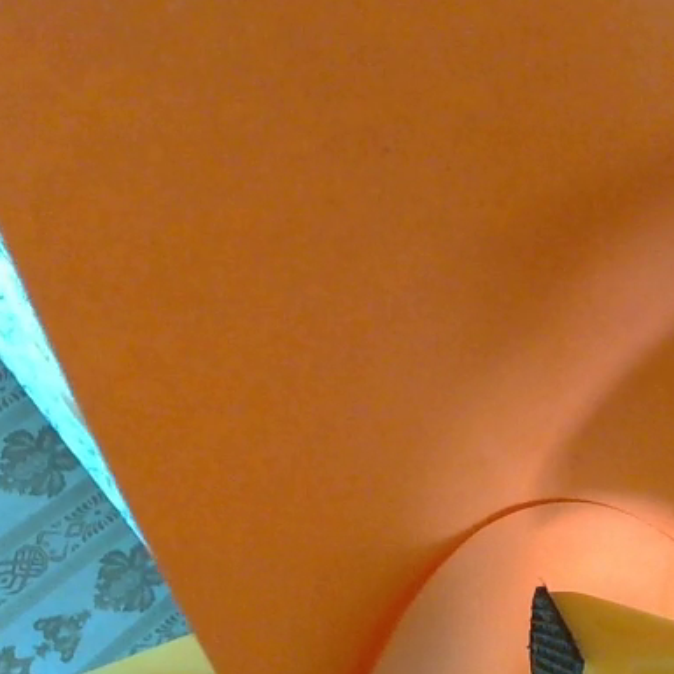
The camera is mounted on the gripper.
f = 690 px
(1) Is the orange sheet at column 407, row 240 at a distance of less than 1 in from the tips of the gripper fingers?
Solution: no
